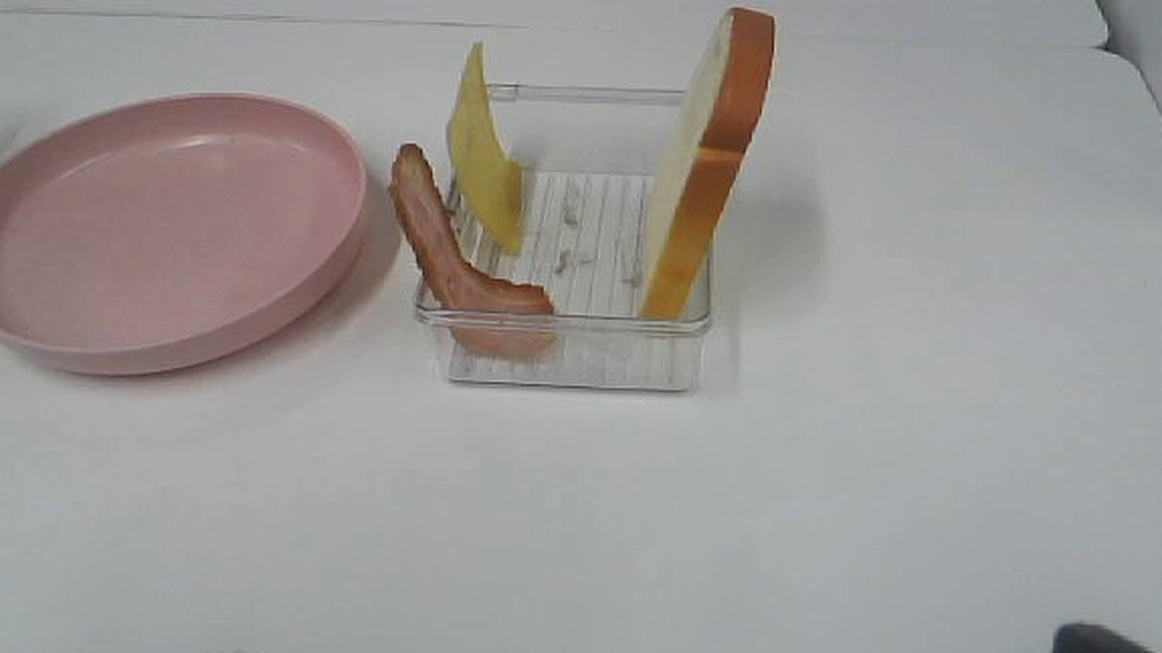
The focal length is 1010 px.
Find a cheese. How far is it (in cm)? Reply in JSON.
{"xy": [481, 152], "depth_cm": 53.1}
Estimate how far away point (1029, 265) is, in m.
0.54
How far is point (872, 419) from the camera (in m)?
0.47
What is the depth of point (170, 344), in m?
0.46
